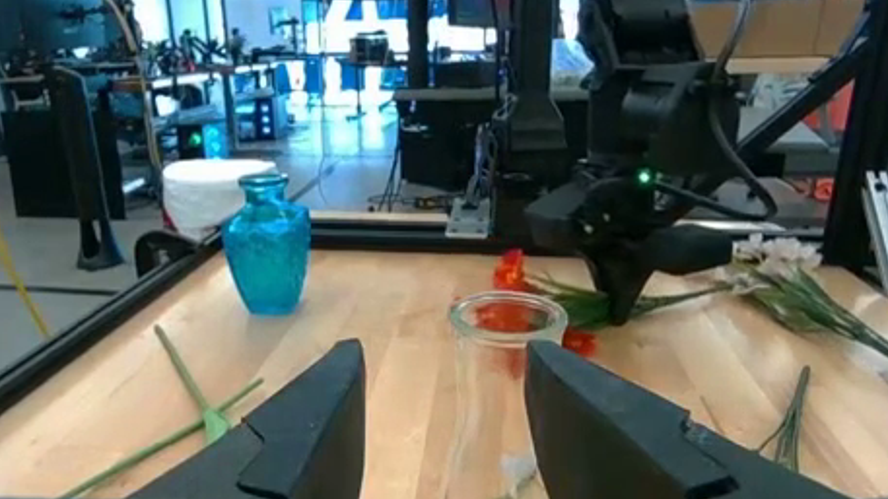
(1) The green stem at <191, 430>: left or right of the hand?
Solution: left
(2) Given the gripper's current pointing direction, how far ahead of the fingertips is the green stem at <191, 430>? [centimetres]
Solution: Approx. 26.3 centimetres.
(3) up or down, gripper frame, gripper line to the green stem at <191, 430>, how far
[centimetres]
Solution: Should be 18.9 centimetres down.
